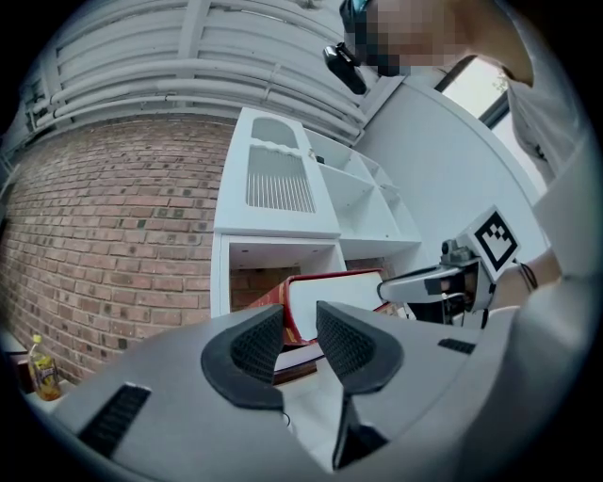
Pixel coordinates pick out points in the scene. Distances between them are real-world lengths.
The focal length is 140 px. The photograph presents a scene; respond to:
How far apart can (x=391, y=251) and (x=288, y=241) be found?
710 millimetres

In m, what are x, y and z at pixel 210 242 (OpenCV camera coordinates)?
(-0.352, 0.017, 0.506)

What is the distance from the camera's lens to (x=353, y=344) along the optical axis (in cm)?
6.9

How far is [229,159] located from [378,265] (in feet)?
3.243

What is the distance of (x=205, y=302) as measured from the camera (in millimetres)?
413

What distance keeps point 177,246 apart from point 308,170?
55.0 centimetres

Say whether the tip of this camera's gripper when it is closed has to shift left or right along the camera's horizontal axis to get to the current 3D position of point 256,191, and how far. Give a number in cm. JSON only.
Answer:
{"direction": "left", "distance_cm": 11.2}

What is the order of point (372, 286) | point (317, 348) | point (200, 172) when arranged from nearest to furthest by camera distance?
point (372, 286)
point (317, 348)
point (200, 172)

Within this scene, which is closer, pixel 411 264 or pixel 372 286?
pixel 372 286

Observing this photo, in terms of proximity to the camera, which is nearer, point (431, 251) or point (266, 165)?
point (266, 165)

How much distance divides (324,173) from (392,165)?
103.0 centimetres

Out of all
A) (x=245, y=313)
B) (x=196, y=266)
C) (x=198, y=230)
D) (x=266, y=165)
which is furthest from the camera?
(x=198, y=230)

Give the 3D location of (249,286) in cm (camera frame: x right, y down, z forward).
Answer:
(-19.4, 18.5, 50.9)

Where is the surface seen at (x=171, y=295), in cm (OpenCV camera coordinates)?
(-43.8, 19.5, 36.9)

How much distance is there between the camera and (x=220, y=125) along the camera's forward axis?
825mm

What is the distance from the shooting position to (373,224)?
687 millimetres

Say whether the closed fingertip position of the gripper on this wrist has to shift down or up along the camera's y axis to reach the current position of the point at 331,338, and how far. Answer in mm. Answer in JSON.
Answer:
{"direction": "down", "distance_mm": 22}

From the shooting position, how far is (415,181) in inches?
37.02

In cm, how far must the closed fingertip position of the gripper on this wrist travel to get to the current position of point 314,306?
1.5

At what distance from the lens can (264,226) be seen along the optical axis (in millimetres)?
283

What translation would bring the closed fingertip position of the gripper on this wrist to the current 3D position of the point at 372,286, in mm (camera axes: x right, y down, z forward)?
(84, 9, 55)

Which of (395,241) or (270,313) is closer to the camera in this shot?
(270,313)

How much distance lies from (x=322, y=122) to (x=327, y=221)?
1.324 m

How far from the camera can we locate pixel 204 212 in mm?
541

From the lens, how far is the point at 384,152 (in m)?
1.170

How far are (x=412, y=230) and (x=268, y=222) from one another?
86.9 centimetres

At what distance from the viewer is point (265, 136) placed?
0.450 metres
